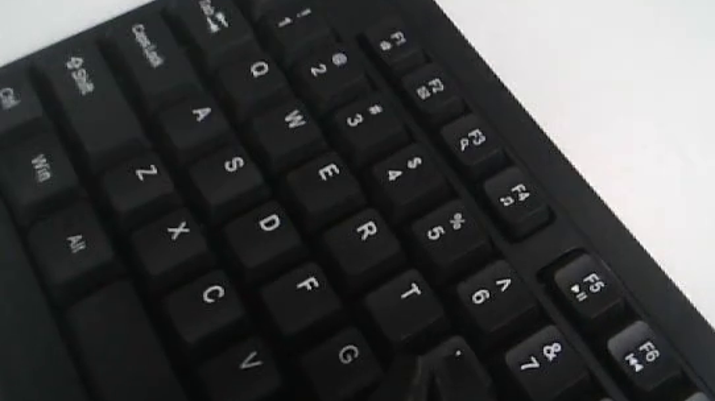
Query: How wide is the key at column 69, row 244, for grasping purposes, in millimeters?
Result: 16 mm.
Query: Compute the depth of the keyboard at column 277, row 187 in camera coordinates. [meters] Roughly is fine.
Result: 0.16 m.
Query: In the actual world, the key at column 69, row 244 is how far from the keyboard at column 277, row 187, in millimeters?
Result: 50 mm.
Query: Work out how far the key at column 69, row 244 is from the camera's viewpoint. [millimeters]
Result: 154 mm.
